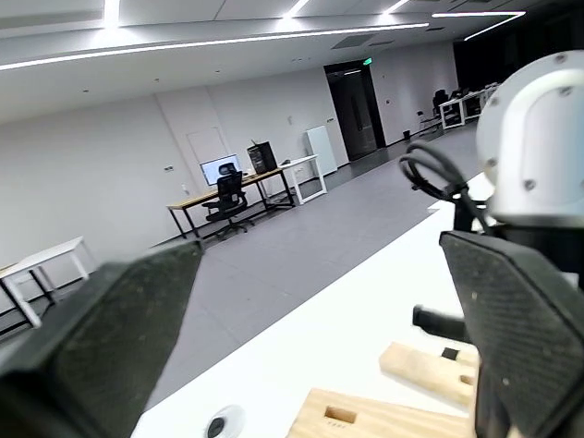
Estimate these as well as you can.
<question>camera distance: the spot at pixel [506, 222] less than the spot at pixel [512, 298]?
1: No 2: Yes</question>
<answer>1: No</answer>
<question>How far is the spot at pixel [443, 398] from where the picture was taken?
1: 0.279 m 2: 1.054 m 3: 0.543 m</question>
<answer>1: 0.279 m</answer>
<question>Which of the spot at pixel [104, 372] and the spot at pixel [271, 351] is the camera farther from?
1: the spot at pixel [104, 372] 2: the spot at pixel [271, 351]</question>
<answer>2: the spot at pixel [271, 351]</answer>
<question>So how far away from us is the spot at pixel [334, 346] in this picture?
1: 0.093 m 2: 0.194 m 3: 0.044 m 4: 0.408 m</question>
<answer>4: 0.408 m</answer>
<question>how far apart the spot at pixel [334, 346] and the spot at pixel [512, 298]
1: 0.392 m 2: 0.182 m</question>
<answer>1: 0.392 m</answer>
